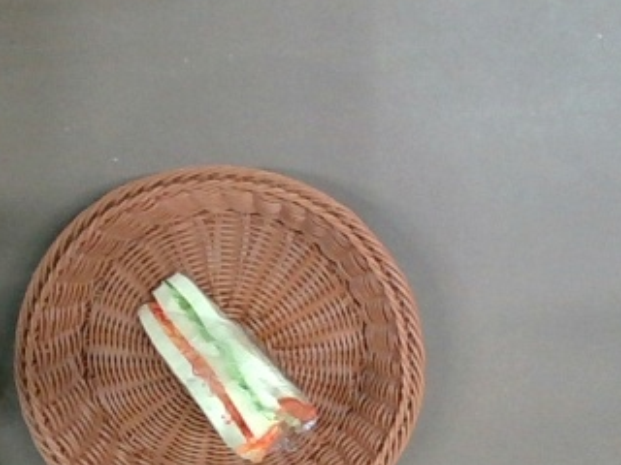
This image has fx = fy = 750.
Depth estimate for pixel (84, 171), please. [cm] Estimated at 56.4 cm.
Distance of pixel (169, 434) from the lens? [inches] I'd say 22.8 in.
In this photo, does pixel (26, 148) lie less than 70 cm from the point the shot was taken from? yes
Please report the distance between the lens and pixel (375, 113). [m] Estimated at 0.569 m.
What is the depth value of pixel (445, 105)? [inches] Roughly 22.4 in.
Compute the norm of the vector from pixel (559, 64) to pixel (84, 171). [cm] roughly 36.5 cm
